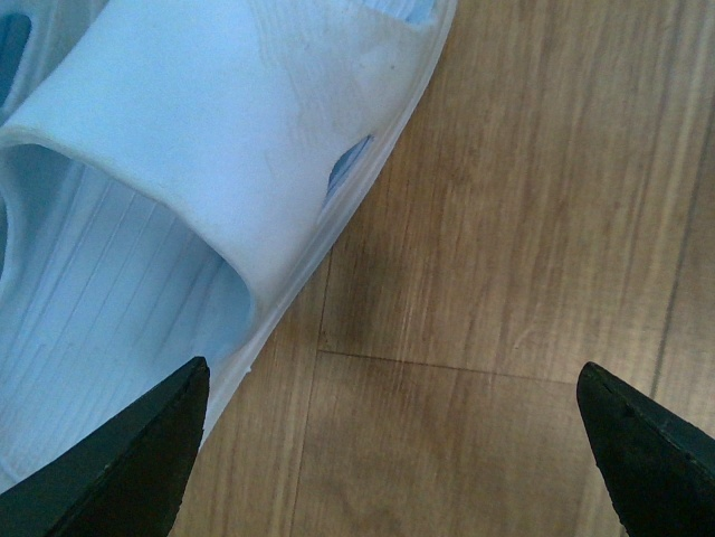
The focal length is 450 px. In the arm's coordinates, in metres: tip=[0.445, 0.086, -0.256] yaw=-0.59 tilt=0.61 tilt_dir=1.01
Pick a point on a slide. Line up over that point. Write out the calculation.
Slide: at (201, 144)
Spot straight below the gripper: (380, 345)
Offset right in the picture ≈ -0.045 m
Offset up in the picture ≈ 0.053 m
Picture right, in the arm's axes = (cos(yaw), sin(yaw)) = (cos(-0.59), sin(-0.59)) = (0.831, -0.556)
Picture up, in the arm's axes = (-sin(yaw), cos(yaw)) = (0.556, 0.831)
Move = offset right × picture right + offset up × picture up = -0.045 × (0.831, -0.556) + 0.053 × (0.556, 0.831) = (-0.008, 0.069) m
Target = tip + move = (0.445, 0.086) + (-0.008, 0.069) = (0.437, 0.155) m
Length of the move = √((-0.008)² + 0.069²) = 0.069 m
Lined up before the move (within 0.02 m)? 0.069 ≥ 0.02, so no
